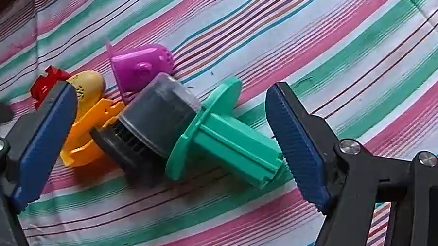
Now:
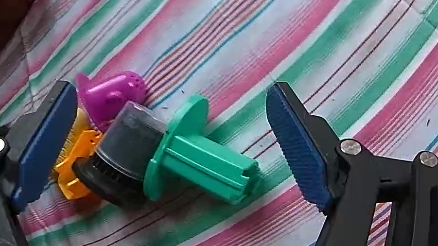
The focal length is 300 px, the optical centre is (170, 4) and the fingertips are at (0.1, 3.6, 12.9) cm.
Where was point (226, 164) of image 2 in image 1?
[263, 146]
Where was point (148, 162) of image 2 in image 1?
[177, 137]
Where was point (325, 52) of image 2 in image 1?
[356, 55]
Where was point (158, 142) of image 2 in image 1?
[191, 118]
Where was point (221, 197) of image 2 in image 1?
[252, 179]
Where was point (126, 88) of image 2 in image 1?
[155, 61]
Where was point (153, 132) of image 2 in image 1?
[185, 107]
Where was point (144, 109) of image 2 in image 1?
[178, 82]
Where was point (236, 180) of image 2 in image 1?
[272, 162]
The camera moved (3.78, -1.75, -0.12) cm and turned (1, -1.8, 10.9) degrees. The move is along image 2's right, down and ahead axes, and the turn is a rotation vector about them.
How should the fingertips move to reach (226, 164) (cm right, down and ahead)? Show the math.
Match in image 1: (263, 146)
Lens distortion: too large to triangulate
Depth by eye ≈ 14.1 cm
Right of the camera ≈ 3.0 cm
Down from the camera ≈ 8.5 cm
Offset = (right, down, depth) − fingertips = (3.0, 8.5, 14.1) − (0.1, 3.6, 12.9) = (2.9, 4.9, 1.2) cm
If I closed now, would that point be between the fingertips? no
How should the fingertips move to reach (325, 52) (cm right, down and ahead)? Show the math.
Match in image 1: (356, 55)
Lens distortion: too large to triangulate
Depth by eye ≈ 16.7 cm
Right of the camera ≈ 9.6 cm
Down from the camera ≈ 3.0 cm
Offset = (right, down, depth) − fingertips = (9.6, 3.0, 16.7) − (0.1, 3.6, 12.9) = (9.5, -0.6, 3.8) cm
If I closed now, would that point be between the fingertips? no
